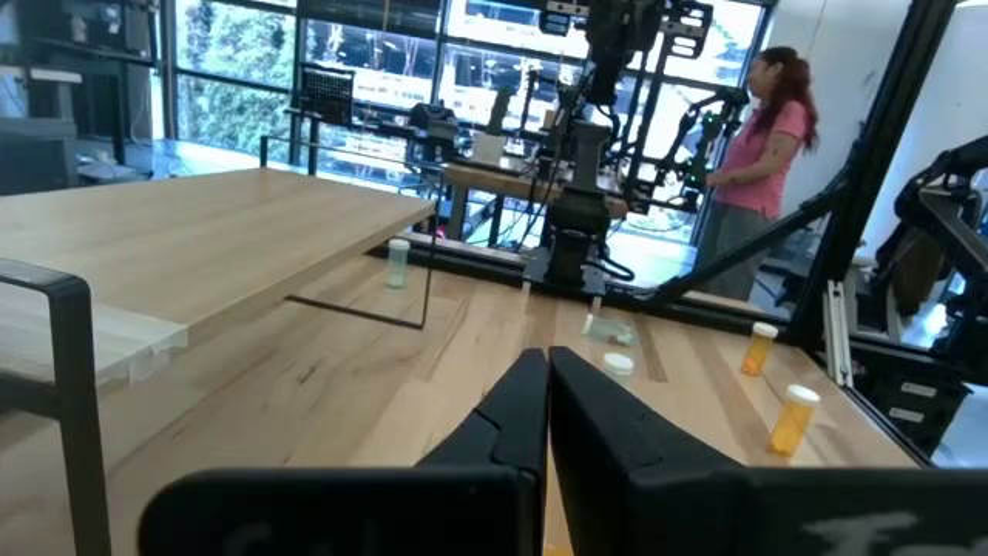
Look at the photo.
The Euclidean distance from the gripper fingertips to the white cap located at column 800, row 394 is 43.1 cm.
